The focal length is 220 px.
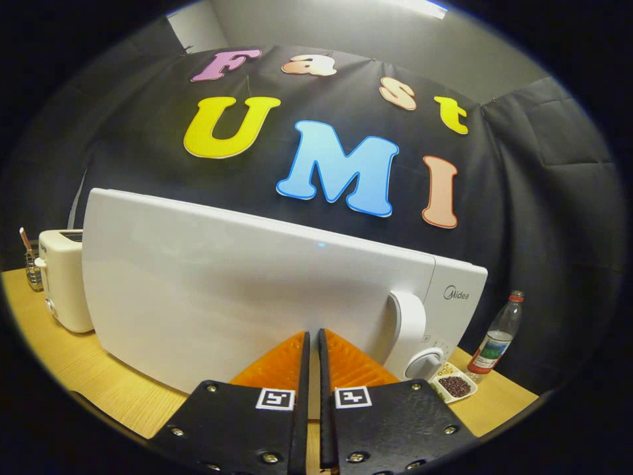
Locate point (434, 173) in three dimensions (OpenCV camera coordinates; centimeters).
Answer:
(40.5, -25.9, 63.9)

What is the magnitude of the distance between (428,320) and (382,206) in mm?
507

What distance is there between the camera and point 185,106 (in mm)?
557

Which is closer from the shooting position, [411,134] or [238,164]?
[238,164]

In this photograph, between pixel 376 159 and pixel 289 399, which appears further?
pixel 376 159

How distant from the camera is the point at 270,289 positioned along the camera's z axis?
0.419ft

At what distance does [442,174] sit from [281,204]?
0.569 meters

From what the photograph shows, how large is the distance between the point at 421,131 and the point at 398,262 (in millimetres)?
786

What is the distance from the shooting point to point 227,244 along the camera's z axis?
4.88 inches

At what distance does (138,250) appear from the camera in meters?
0.119

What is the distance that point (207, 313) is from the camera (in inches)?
4.92

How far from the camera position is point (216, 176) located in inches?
21.94

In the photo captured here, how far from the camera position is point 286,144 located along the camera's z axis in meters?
0.584

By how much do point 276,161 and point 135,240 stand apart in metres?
0.524

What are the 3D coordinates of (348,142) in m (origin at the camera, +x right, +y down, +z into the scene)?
(0.099, -0.337, 0.607)

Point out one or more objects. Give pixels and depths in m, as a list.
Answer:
- shut microwave (255,297): 0.127 m
- small dish (454,384): 0.212 m

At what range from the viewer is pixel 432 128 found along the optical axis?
0.667m

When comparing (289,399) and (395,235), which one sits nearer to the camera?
(289,399)
